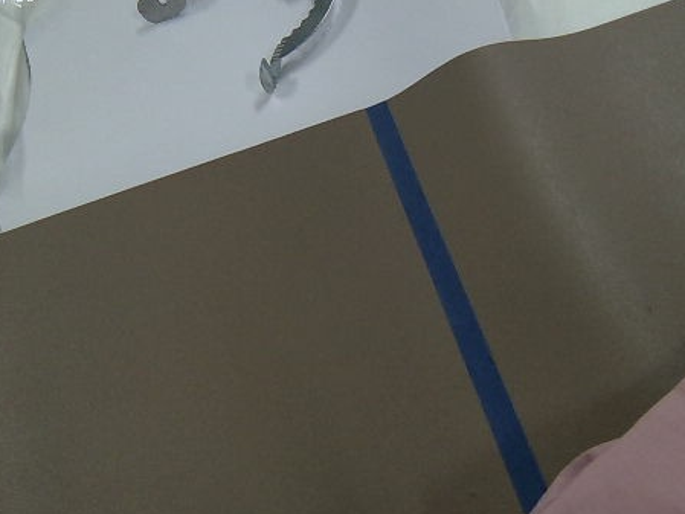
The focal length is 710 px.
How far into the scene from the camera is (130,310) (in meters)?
0.295

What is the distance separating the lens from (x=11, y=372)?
293 mm

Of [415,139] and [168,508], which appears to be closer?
[168,508]

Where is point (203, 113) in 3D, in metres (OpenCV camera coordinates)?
(-0.091, -0.094, 0.477)

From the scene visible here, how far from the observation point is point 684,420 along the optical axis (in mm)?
227

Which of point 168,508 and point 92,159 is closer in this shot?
point 168,508

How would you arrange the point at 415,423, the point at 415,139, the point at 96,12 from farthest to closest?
the point at 96,12 > the point at 415,139 > the point at 415,423

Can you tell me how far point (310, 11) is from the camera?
0.485 meters

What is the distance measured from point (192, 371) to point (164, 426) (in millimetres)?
23

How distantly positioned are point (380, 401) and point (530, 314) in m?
0.063

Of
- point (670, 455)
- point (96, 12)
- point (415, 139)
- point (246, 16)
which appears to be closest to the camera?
point (670, 455)

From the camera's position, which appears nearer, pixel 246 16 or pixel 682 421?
pixel 682 421

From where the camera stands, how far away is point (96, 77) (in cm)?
51.4

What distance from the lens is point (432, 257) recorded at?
27.8 cm

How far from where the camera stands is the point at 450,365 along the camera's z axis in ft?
0.835

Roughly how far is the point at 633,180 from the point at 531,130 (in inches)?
1.85

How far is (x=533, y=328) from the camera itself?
10.01 inches

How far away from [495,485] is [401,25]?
0.332 meters

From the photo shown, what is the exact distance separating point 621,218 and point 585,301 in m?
0.039

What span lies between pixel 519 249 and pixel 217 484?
14.2 cm

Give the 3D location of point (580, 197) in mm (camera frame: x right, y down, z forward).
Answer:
(94, -24, 277)

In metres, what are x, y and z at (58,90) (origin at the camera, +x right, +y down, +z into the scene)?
(-0.199, -0.117, 0.514)

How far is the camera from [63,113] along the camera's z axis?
0.502 meters
